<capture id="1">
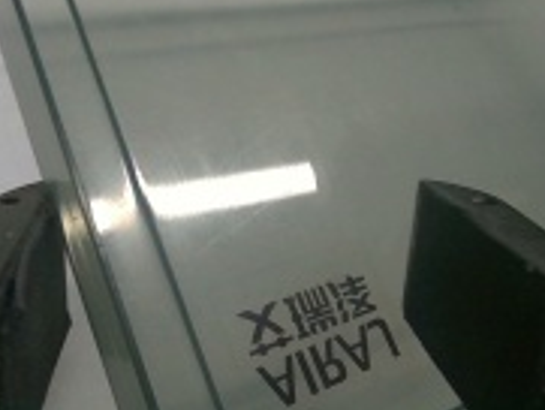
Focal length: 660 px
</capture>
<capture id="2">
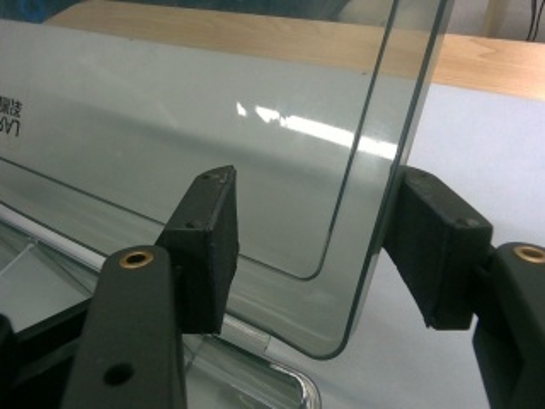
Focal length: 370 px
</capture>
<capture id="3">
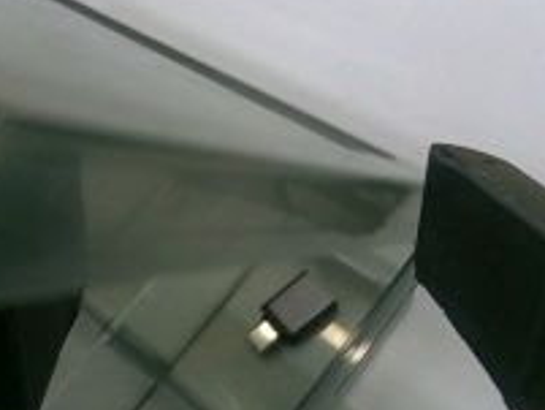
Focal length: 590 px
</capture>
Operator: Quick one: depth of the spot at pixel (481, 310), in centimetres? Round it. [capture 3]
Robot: 9 cm.
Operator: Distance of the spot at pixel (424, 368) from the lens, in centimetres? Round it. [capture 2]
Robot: 11 cm.
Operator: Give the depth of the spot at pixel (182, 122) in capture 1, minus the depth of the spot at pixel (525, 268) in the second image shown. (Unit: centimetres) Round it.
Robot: 8 cm.
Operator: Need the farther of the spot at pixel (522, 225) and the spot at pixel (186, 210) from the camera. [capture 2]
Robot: The spot at pixel (522, 225).
